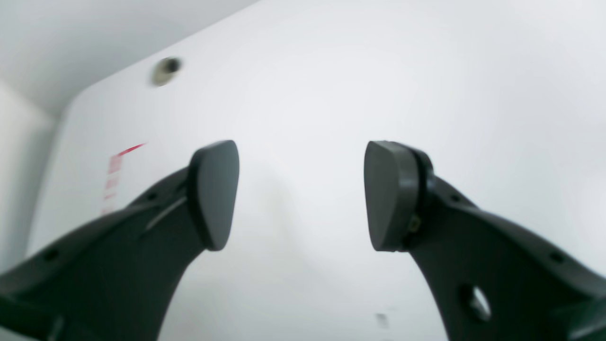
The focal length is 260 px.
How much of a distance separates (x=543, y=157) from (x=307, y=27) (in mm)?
325

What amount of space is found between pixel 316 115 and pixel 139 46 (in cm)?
48.4

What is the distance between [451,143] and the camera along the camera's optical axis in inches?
9.33

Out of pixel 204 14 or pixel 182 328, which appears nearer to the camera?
pixel 182 328

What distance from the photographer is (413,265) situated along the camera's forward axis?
0.210 meters

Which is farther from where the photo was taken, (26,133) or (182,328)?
(26,133)

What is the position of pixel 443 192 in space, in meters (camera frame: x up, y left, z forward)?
(-0.006, -0.041, 0.079)

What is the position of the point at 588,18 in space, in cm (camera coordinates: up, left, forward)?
(15.1, -27.4, 24.3)

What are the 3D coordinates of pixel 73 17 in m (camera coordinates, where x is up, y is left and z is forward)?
(0.297, 0.447, 0.480)

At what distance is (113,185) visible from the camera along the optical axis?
0.362 metres

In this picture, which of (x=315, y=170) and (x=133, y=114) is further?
(x=133, y=114)

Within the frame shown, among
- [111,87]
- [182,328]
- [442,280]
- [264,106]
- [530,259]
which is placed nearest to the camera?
[530,259]

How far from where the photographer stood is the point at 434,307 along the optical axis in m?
0.192

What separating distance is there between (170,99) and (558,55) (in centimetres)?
48.9

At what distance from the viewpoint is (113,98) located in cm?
47.7

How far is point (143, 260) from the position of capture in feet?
0.218

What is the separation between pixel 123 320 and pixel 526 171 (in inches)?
10.61

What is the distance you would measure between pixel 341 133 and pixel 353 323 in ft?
0.589

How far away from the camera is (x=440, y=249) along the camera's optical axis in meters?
0.076

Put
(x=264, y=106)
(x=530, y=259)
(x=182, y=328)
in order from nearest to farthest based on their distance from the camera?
(x=530, y=259) → (x=182, y=328) → (x=264, y=106)

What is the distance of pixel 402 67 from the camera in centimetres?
28.8

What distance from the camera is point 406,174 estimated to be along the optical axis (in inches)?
3.06

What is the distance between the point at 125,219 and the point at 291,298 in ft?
0.631
